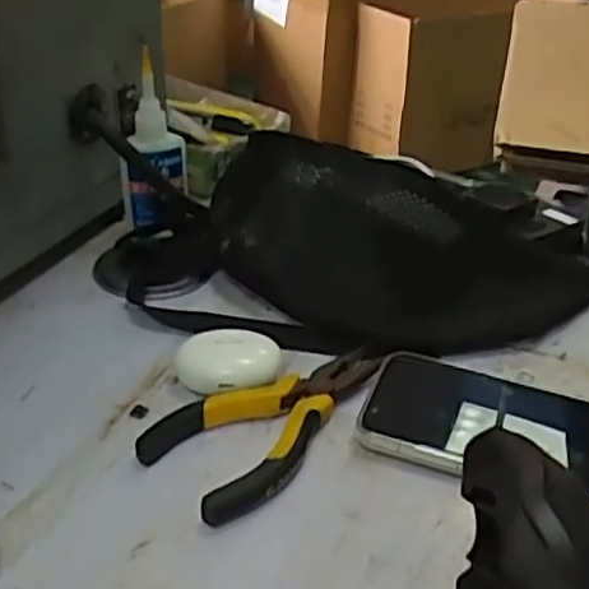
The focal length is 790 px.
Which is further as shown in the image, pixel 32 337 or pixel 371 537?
pixel 32 337

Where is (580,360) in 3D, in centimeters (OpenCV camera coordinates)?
(17.3, 4.0, 47.7)

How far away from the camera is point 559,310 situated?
1.667 feet

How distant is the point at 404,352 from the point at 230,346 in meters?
0.101

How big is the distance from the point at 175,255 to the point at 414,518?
27.1 centimetres

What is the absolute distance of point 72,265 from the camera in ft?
1.848

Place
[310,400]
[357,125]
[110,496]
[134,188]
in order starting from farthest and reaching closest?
1. [357,125]
2. [134,188]
3. [310,400]
4. [110,496]

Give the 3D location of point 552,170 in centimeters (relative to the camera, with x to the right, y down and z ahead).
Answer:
(22.1, -10.6, 67.9)

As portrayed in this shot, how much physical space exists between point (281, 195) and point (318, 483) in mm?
233

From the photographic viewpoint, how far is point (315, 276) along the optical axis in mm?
506

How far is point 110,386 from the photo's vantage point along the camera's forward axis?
0.444 metres

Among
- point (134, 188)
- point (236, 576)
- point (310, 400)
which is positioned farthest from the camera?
point (134, 188)

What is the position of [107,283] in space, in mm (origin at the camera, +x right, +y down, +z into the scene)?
(-128, -7, 538)

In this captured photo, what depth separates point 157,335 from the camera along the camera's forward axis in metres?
0.489

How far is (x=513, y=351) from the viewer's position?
47.9 cm

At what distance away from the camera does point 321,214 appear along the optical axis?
54.6 cm

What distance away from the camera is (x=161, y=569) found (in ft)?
1.114

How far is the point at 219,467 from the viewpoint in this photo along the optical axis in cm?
39.9

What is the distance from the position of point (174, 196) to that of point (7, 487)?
249 mm

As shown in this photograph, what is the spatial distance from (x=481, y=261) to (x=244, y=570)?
9.93 inches

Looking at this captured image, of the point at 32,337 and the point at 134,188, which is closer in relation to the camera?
the point at 32,337

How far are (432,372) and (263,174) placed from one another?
19.2 centimetres

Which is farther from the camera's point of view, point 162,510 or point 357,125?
point 357,125
